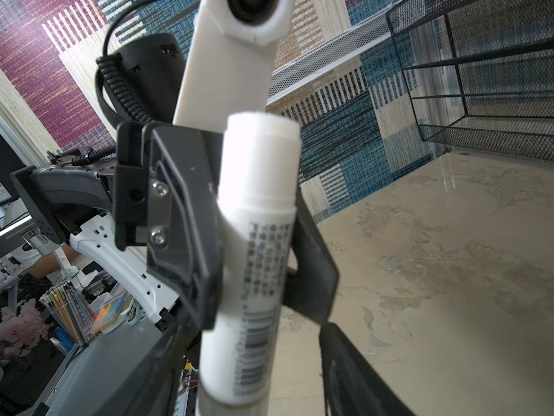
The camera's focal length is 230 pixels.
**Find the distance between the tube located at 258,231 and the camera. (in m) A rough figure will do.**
0.06 m

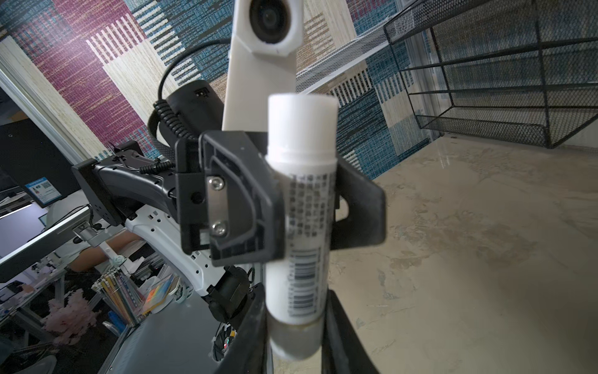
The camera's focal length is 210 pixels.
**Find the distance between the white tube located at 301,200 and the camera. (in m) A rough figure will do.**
0.07 m

